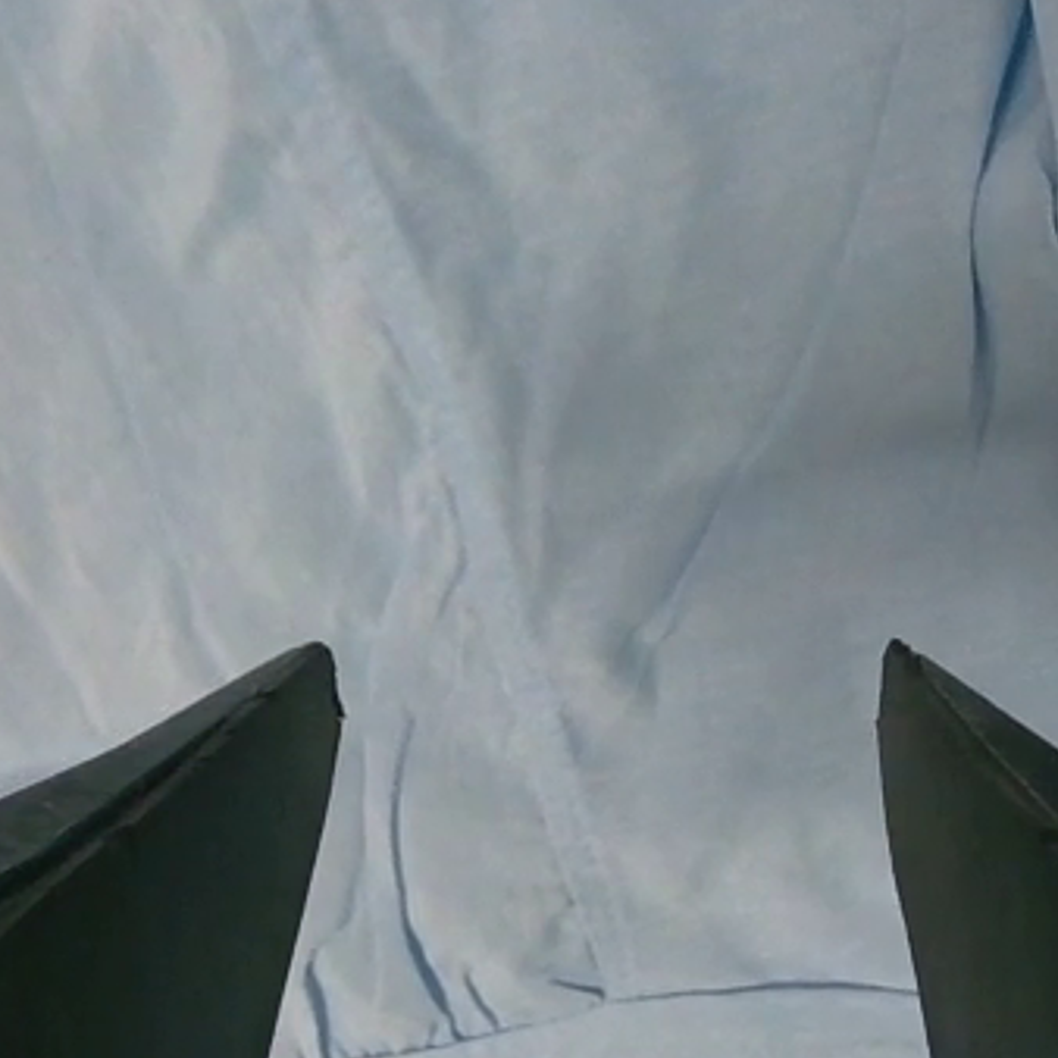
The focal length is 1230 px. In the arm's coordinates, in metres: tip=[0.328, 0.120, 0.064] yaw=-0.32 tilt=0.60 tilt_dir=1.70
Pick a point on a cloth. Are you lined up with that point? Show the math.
Cloth: at (477, 236)
Going straight down, the gripper lands at: (706, 542)
Offset right in the image ≈ -0.036 m
Offset up in the image ≈ 0.046 m
Image right, in the arm's axes = (cos(yaw), sin(yaw)) = (cos(-0.32), sin(-0.32)) = (0.949, -0.315)
Image up, in the arm's axes = (-sin(yaw), cos(yaw)) = (0.315, 0.949)
Move = offset right × image right + offset up × image up = -0.036 × (0.949, -0.315) + 0.046 × (0.315, 0.949) = (-0.020, 0.055) m
Goal = tip + move = (0.328, 0.120) + (-0.020, 0.055) = (0.308, 0.175) m
Length of the move = √((-0.020)² + 0.055²) = 0.059 m
Lined up (within 0.02 m)? 0.059 ≥ 0.02, so no
